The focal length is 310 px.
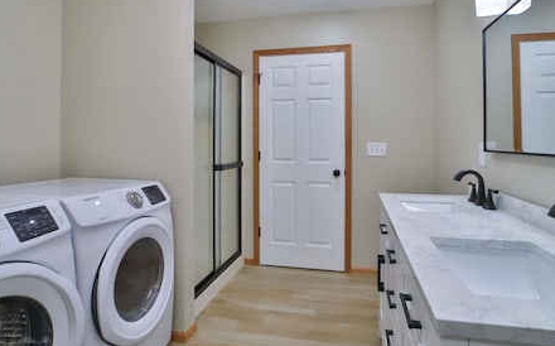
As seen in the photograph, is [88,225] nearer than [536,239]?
No

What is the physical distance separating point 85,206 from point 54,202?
0.11 m

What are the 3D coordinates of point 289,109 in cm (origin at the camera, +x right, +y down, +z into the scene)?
(12, -63, 297)

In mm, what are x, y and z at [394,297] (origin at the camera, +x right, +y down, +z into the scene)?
(463, 487, 1245)

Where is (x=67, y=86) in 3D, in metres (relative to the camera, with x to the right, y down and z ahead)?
(-1.39, -0.58, 2.02)

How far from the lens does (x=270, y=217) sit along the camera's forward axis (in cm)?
309

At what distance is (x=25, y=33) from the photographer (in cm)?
181

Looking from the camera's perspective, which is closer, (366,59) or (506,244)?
(506,244)

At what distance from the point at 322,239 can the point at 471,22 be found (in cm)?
209

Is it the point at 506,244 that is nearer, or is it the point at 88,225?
the point at 506,244

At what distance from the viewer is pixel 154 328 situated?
5.30ft

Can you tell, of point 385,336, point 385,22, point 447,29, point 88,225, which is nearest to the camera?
point 88,225

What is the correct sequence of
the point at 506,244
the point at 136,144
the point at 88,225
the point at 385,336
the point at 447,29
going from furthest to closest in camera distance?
the point at 447,29 → the point at 136,144 → the point at 385,336 → the point at 88,225 → the point at 506,244

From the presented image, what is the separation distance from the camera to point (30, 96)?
1.86 meters

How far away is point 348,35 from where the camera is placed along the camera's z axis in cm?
283

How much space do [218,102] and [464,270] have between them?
2.15 m

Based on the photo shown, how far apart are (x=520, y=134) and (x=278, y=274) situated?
221 centimetres

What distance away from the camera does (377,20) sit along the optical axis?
109 inches

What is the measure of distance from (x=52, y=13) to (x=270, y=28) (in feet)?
5.78

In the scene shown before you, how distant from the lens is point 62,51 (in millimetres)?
2012

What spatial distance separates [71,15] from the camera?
78.4 inches

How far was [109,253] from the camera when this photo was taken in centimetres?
134

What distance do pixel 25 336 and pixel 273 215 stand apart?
7.10 feet
